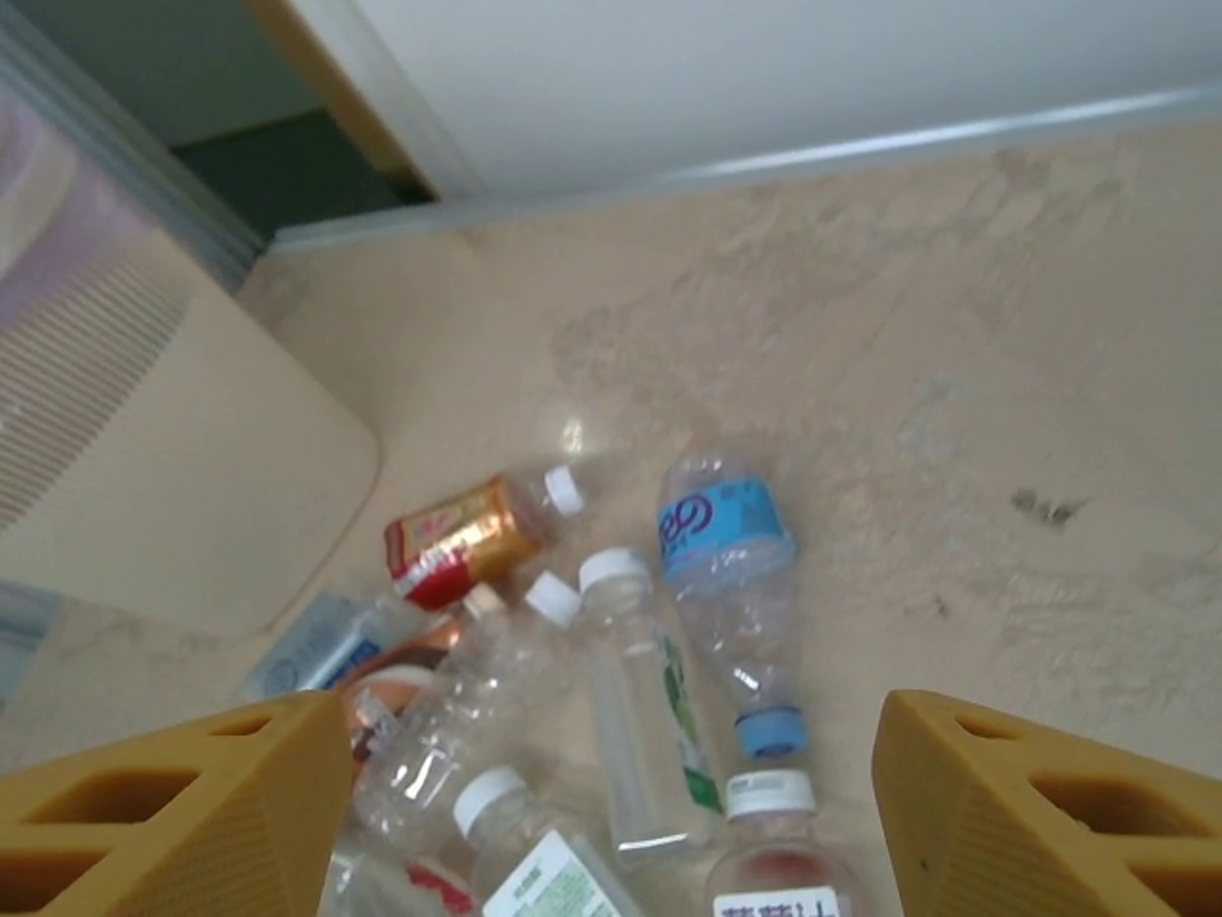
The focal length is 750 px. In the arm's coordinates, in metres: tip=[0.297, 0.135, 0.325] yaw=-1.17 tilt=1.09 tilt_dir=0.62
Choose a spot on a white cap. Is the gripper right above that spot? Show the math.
White cap: at (499, 782)
Spot straight below the gripper: (887, 881)
Gap right in the image ≈ -0.185 m
Gap up in the image ≈ 0.047 m
Image right, in the arm's axes = (cos(yaw), sin(yaw)) = (cos(-1.17), sin(-1.17)) = (0.390, -0.921)
Image up, in the arm's axes = (-sin(yaw), cos(yaw)) = (0.921, 0.390)
Move = gap right * image right + gap up * image up = -0.185 * (0.390, -0.921) + 0.047 * (0.921, 0.390) = (-0.029, 0.189) m
Target = tip + move = (0.297, 0.135) + (-0.029, 0.189) = (0.268, 0.324) m
Distance to move = sqrt((-0.029)^2 + 0.189^2) = 0.191 m
Lined up (within 0.02 m)? 0.191 >= 0.02, so no
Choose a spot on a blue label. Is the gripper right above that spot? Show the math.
Blue label: at (728, 514)
Spot straight below the gripper: (887, 881)
Gap right in the image ≈ -0.045 m
Gap up in the image ≈ 0.169 m
Image right, in the arm's axes = (cos(yaw), sin(yaw)) = (cos(-1.17), sin(-1.17)) = (0.390, -0.921)
Image up, in the arm's axes = (-sin(yaw), cos(yaw)) = (0.921, 0.390)
Move = gap right * image right + gap up * image up = -0.045 * (0.390, -0.921) + 0.169 * (0.921, 0.390) = (0.138, 0.107) m
Target = tip + move = (0.297, 0.135) + (0.138, 0.107) = (0.435, 0.242) m
Distance to move = sqrt(0.138^2 + 0.107^2) = 0.175 m
Lined up (within 0.02 m)? 0.175 >= 0.02, so no
